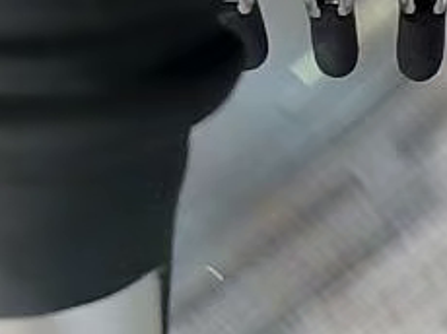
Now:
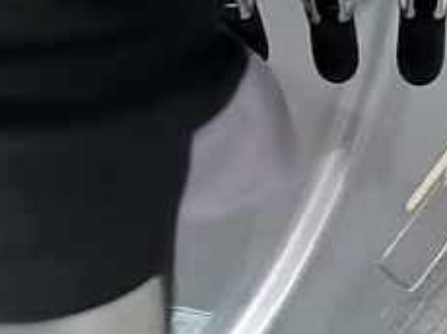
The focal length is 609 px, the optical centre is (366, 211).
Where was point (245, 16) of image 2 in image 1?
on the gripper
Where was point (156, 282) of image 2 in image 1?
on the gripper
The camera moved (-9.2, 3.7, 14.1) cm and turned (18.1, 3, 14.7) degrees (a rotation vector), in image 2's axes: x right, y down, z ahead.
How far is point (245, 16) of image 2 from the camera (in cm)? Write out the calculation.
Match in image 1: it moves with the camera, so can't triangulate
Depth ~ 13.0 cm
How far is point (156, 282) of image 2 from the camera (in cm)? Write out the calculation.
Match in image 1: it moves with the camera, so can't triangulate
Depth ~ 7.1 cm
